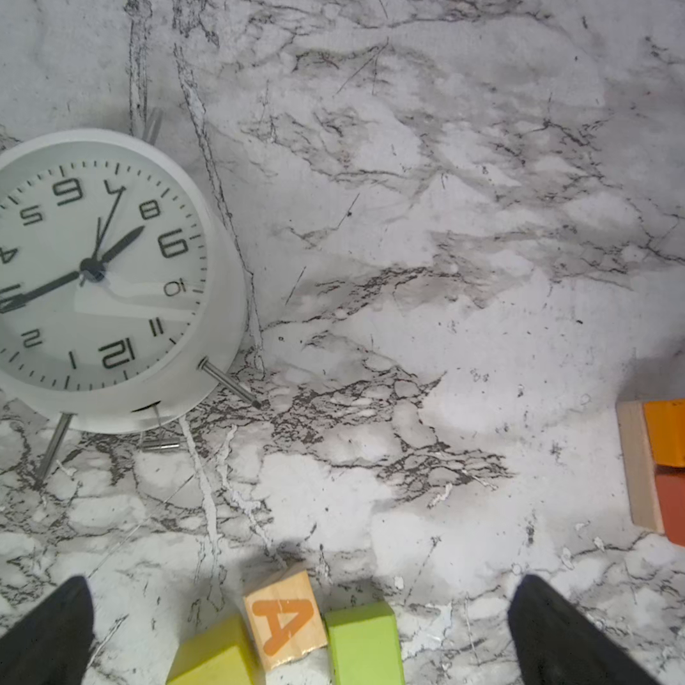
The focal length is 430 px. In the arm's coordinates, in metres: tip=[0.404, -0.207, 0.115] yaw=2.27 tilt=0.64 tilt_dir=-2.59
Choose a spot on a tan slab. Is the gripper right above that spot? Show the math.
Tan slab: pixel (637, 469)
Spot straight below the gripper: (269, 515)
Gap right in the image ≈ 0.183 m
Gap up in the image ≈ 0.019 m
Image right, in the arm's axes = (cos(yaw), sin(yaw)) = (cos(2.27), sin(2.27)) = (-0.644, 0.765)
Image up, in the arm's axes = (-sin(yaw), cos(yaw)) = (-0.765, -0.644)
Move = gap right · image right + gap up · image up = 0.183 · (-0.644, 0.765) + 0.019 · (-0.765, -0.644) = (-0.132, 0.128) m
New position = tip + move = (0.404, -0.207) + (-0.132, 0.128) = (0.272, -0.079) m
Length of the move = √((-0.132)² + 0.128²) = 0.184 m
Lined up (within 0.02 m)? 0.184 ≥ 0.02, so no
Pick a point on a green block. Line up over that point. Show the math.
Green block: pixel (364, 654)
Spot straight below the gripper: (269, 515)
Gap right in the image ≈ 0.040 m
Gap up in the image ≈ -0.052 m
Image right, in the arm's axes = (cos(yaw), sin(yaw)) = (cos(2.27), sin(2.27)) = (-0.644, 0.765)
Image up, in the arm's axes = (-sin(yaw), cos(yaw)) = (-0.765, -0.644)
Move = gap right · image right + gap up · image up = 0.040 · (-0.644, 0.765) + (-0.052) · (-0.765, -0.644) = (0.014, 0.064) m
New position = tip + move = (0.404, -0.207) + (0.014, 0.064) = (0.418, -0.143) m
Length of the move = √(0.014² + 0.064²) = 0.066 m
Lined up to begin with (within 0.02 m)? 0.066 ≥ 0.02, so no
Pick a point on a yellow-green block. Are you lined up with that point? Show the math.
Yellow-green block: pixel (216, 681)
Spot straight below the gripper: (269, 515)
Gap right in the image ≈ -0.022 m
Gap up in the image ≈ -0.052 m
Image right, in the arm's axes = (cos(yaw), sin(yaw)) = (cos(2.27), sin(2.27)) = (-0.644, 0.765)
Image up, in the arm's axes = (-sin(yaw), cos(yaw)) = (-0.765, -0.644)
Move = gap right · image right + gap up · image up = -0.022 · (-0.644, 0.765) + (-0.052) · (-0.765, -0.644) = (0.054, 0.017) m
New position = tip + move = (0.404, -0.207) + (0.054, 0.017) = (0.458, -0.190) m
Length of the move = √(0.054² + 0.017²) = 0.057 m
Lined up (within 0.02 m)? 0.057 ≥ 0.02, so no
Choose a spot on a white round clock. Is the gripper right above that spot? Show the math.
White round clock: pixel (92, 270)
Spot straight below the gripper: (269, 515)
Gap right in the image ≈ -0.070 m
Gap up in the image ≈ 0.092 m
Image right, in the arm's axes = (cos(yaw), sin(yaw)) = (cos(2.27), sin(2.27)) = (-0.644, 0.765)
Image up, in the arm's axes = (-sin(yaw), cos(yaw)) = (-0.765, -0.644)
Move = gap right · image right + gap up · image up = -0.070 · (-0.644, 0.765) + 0.092 · (-0.765, -0.644) = (-0.025, -0.113) m
New position = tip + move = (0.404, -0.207) + (-0.025, -0.113) = (0.379, -0.320) m
Length of the move = √((-0.025)² + (-0.113)²) = 0.116 m
Lined up (within 0.02 m)? 0.116 ≥ 0.02, so no
